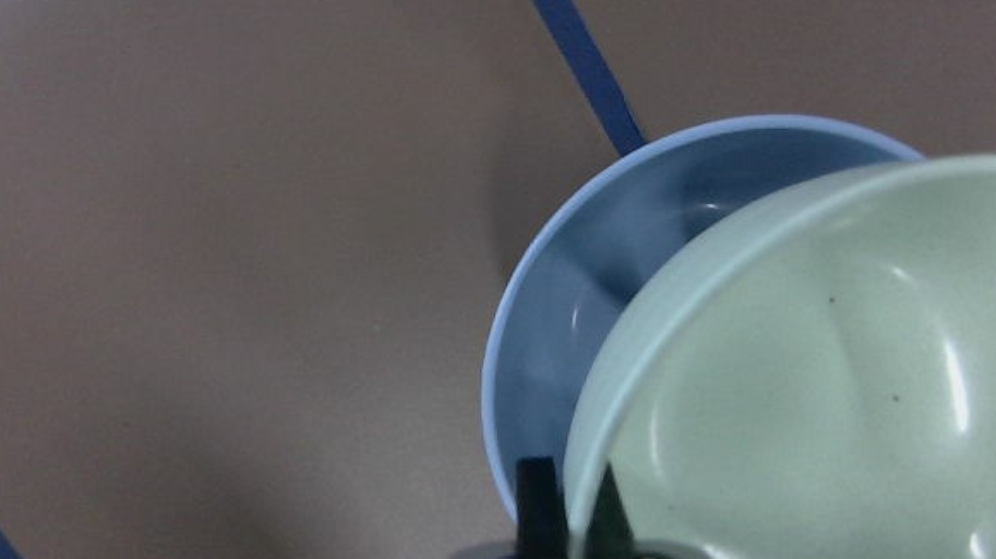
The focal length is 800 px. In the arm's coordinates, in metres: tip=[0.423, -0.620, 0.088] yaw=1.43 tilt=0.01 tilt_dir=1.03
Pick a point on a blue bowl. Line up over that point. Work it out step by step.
Blue bowl: at (678, 186)
Going straight down, the gripper lands at: (540, 371)
Gap right in the image ≈ 0.039 m
Gap up in the image ≈ 0.059 m
Image right, in the arm's axes = (cos(yaw), sin(yaw)) = (cos(1.43), sin(1.43)) = (0.140, 0.990)
Image up, in the arm's axes = (-sin(yaw), cos(yaw)) = (-0.990, 0.140)
Move = gap right × image right + gap up × image up = 0.039 × (0.140, 0.990) + 0.059 × (-0.990, 0.140) = (-0.053, 0.047) m
New position = tip + move = (0.423, -0.620) + (-0.053, 0.047) = (0.370, -0.573) m
Distance to move = √((-0.053)² + 0.047²) = 0.071 m
Lined up already (within 0.02 m)? 0.071 ≥ 0.02, so no
